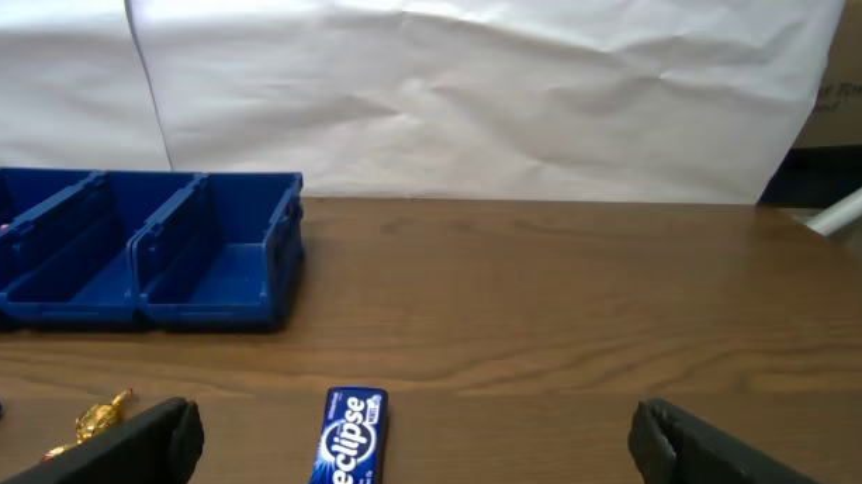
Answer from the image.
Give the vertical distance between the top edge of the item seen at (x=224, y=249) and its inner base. About 7.9 cm
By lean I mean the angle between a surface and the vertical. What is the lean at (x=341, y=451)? About 88 degrees
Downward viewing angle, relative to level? About 28 degrees
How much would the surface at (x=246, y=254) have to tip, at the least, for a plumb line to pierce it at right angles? About 1 degree
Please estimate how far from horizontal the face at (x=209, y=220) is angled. About 88 degrees
